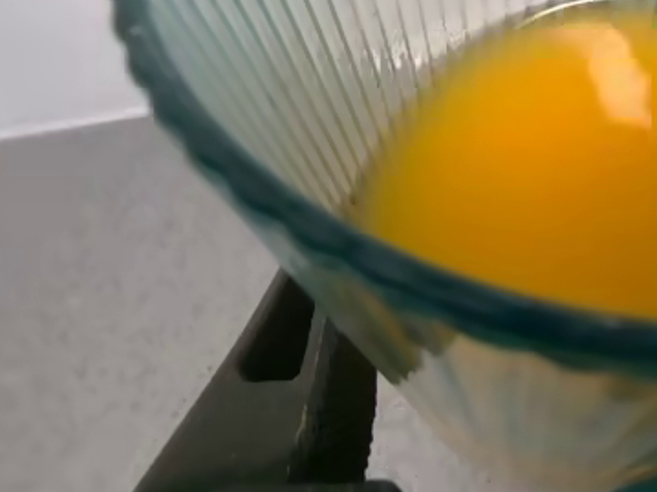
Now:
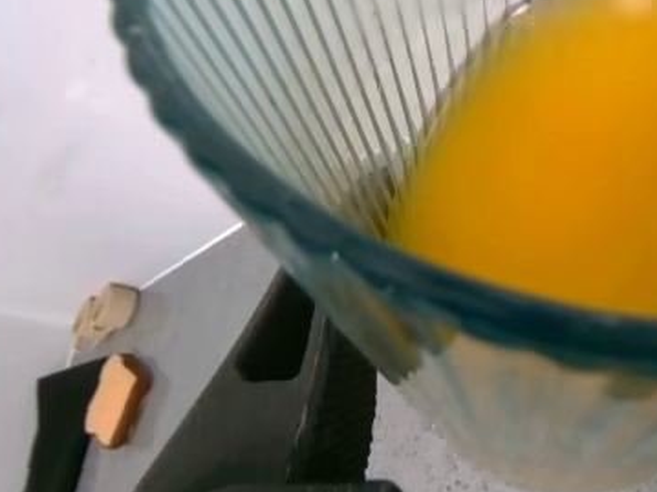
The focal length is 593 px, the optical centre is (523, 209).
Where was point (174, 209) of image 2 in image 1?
[27, 75]
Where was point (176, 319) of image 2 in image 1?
out of view
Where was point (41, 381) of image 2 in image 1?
out of view
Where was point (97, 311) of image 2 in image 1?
out of view
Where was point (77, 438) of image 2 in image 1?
out of view
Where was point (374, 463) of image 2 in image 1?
hidden
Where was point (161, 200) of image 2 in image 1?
[15, 59]
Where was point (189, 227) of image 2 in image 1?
[36, 101]
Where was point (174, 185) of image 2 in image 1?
[40, 49]
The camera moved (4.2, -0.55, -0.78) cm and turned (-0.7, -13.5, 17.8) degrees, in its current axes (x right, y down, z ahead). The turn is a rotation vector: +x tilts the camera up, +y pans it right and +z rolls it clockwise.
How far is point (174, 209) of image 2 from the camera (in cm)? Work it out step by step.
In image 1: (27, 75)
Lens distortion: too large to triangulate
Estimated depth ~ 64.2 cm
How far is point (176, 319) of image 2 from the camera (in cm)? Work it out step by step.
In image 1: out of view, so can't triangulate
Estimated depth ~ 71.8 cm
